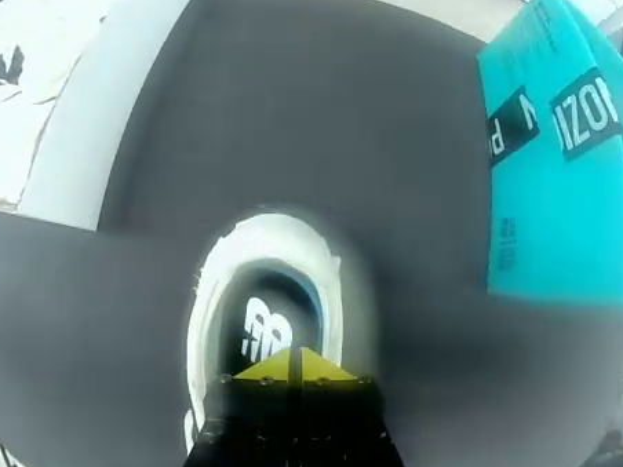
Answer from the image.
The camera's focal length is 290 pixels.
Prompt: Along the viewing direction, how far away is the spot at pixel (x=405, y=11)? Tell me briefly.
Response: 27 cm from the camera.

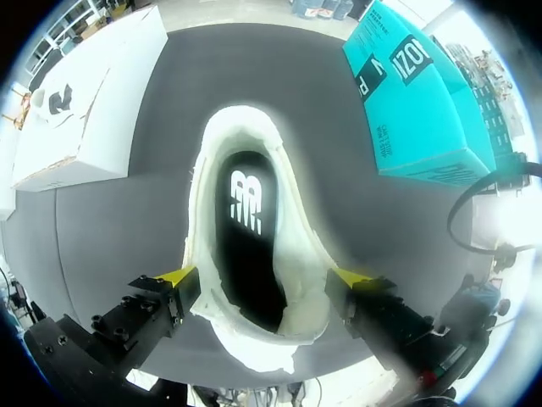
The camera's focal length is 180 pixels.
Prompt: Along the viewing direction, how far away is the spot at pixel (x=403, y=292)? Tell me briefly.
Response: 24 cm from the camera.

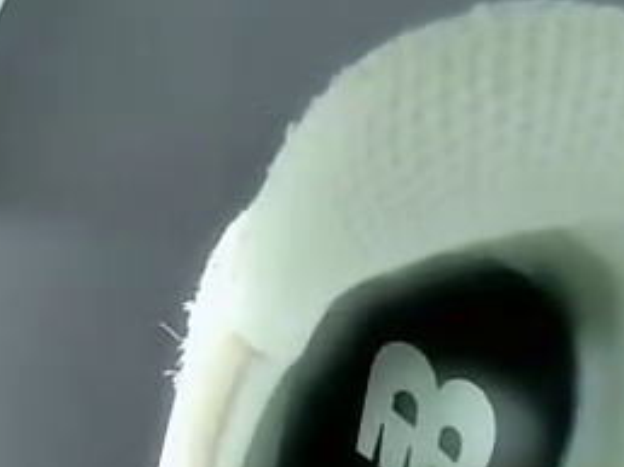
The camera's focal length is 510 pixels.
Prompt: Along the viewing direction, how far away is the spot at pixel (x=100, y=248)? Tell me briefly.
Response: 14 cm from the camera.

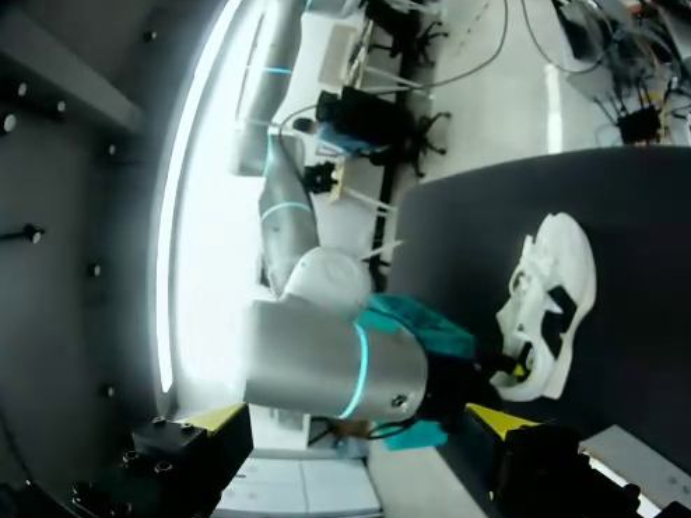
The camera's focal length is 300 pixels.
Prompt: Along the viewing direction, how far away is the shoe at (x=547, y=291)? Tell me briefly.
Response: 33 cm from the camera.

